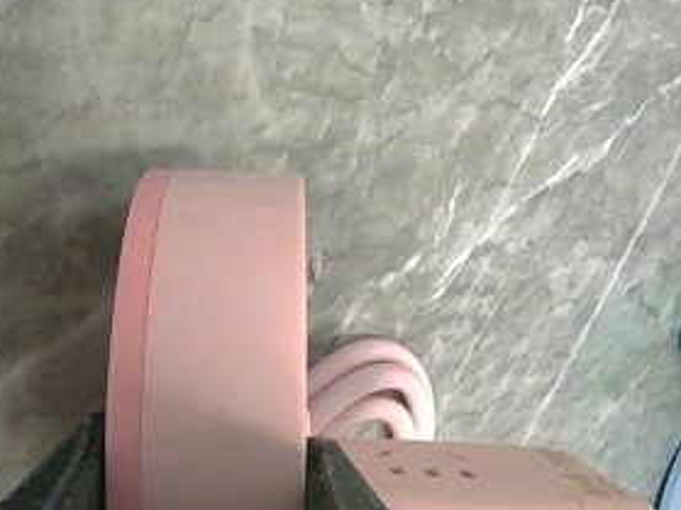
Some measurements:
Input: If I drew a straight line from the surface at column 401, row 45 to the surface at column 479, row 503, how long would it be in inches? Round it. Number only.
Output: 5
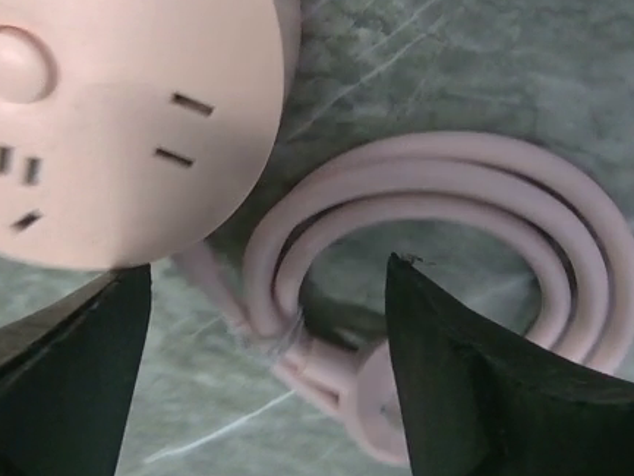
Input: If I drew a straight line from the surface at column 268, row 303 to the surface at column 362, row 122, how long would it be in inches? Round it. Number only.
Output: 2
